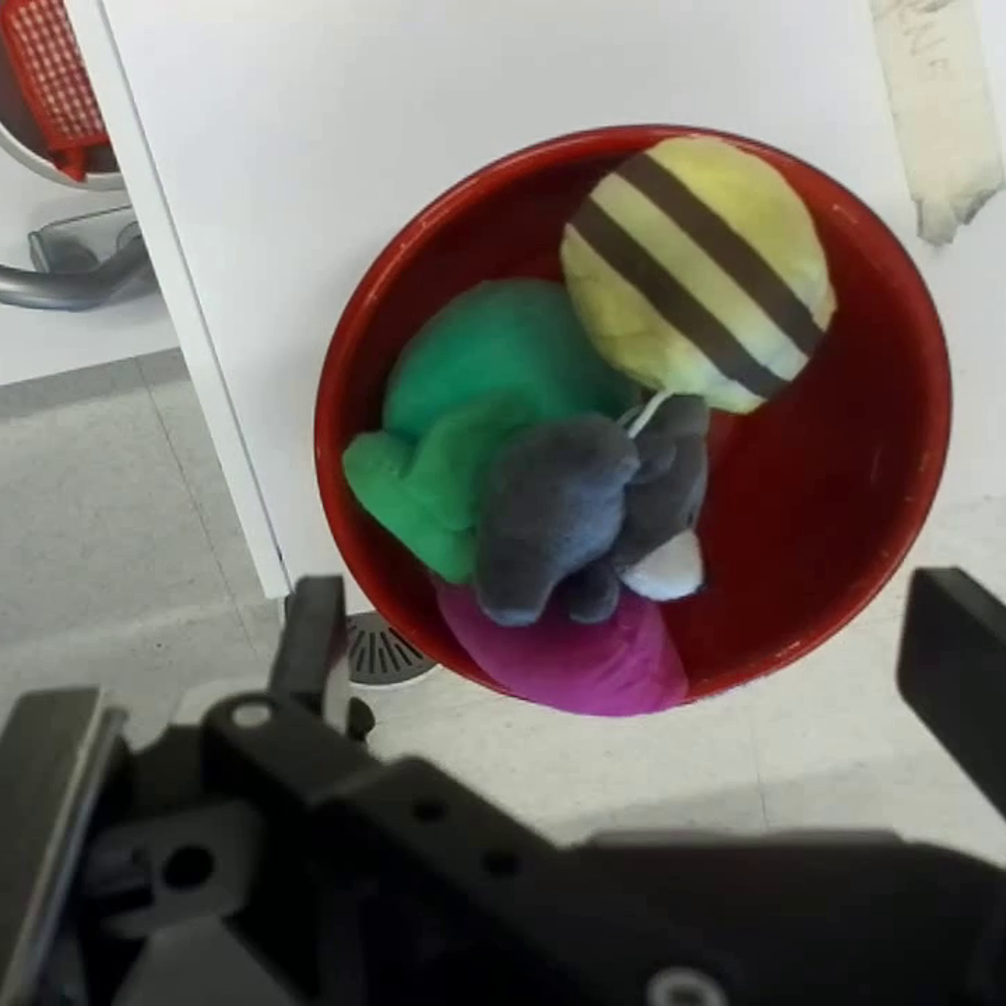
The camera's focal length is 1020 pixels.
Tell me the distance between the camera and the yellow-and-dark striped toy at (697,273). Answer: About 0.197 metres.
What's the depth of the green toy at (502,355) in this frame? Answer: About 0.247 metres.
Give your best guess for how wide the yellow-and-dark striped toy at (697,273) is. Answer: About 0.049 metres.
what depth is the bear at Answer: About 0.217 metres.
Range to the magenta toy at (579,657)? Answer: About 0.248 metres.
What is the direct line distance between the magenta toy at (579,657) and the bowl at (844,461)? Answer: About 0.098 metres.
